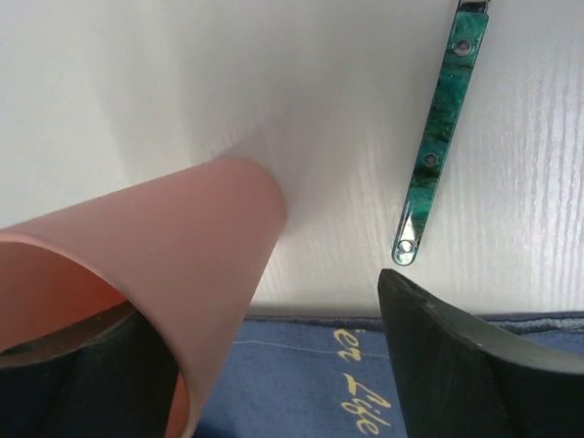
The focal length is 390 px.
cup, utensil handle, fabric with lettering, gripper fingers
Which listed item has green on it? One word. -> handle
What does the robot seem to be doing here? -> handling a cup
Tell me the distance between the camera and pixel (394,228). Tell me briefly. -> Estimated at 0.194 meters.
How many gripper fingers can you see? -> two
